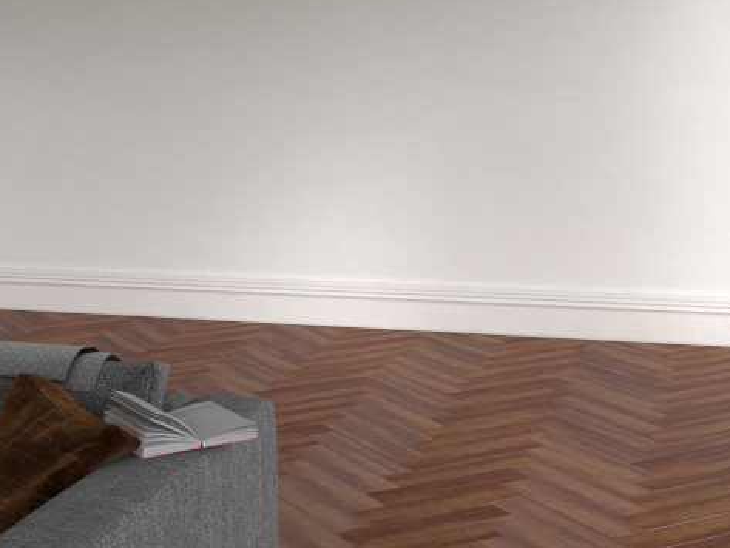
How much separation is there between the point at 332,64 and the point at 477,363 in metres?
1.75

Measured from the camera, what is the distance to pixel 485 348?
6771 mm

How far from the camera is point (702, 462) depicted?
16.4 feet

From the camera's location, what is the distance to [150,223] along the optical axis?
747 centimetres

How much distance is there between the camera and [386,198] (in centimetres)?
711

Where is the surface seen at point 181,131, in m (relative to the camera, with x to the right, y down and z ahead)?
(-0.99, -0.77, 7.33)

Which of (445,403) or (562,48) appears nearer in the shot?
(445,403)

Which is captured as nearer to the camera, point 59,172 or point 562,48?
point 562,48

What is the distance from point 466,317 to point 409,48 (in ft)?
4.59

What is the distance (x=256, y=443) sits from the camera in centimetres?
328

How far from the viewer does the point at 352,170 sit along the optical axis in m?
7.13

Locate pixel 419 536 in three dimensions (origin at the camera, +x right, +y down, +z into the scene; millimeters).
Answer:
(162, 803, 4274)

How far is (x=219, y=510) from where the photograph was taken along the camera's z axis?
305cm

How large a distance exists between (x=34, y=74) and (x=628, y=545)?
15.2ft

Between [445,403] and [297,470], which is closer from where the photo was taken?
[297,470]

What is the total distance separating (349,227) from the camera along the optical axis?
23.6 ft

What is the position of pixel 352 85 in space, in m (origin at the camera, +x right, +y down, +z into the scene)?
(-0.06, -0.97, 7.05)

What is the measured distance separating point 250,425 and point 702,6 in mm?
4128

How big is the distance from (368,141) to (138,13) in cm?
145

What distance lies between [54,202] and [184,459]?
16.3 feet

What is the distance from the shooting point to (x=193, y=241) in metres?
7.42

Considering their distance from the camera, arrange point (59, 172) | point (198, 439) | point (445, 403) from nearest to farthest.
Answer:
point (198, 439)
point (445, 403)
point (59, 172)

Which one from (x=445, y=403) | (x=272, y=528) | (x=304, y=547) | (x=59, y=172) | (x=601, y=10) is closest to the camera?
(x=272, y=528)
